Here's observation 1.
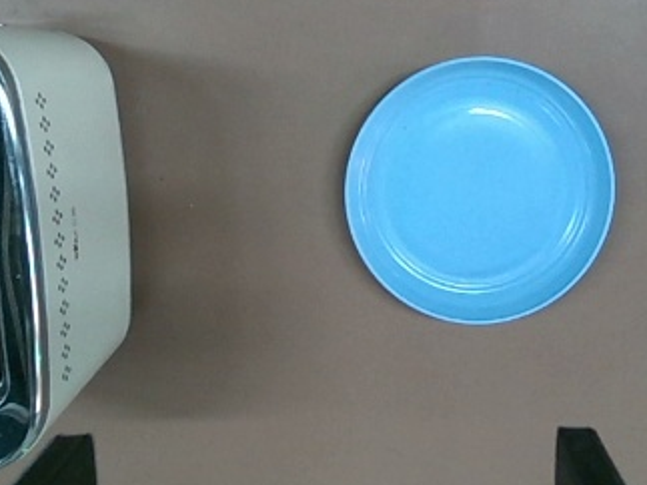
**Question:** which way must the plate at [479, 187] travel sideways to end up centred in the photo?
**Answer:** Left.

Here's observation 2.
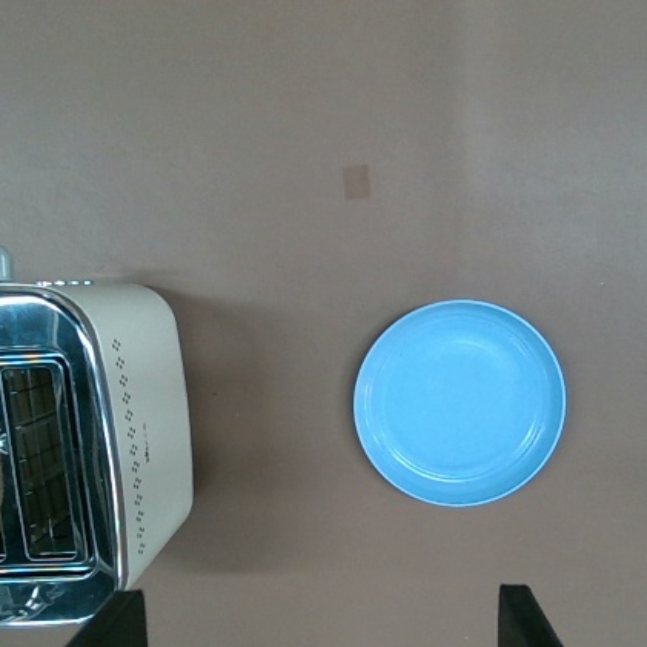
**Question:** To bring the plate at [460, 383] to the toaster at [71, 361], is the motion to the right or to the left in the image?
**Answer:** Left.

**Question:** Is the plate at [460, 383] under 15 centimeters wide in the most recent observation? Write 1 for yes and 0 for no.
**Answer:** 0

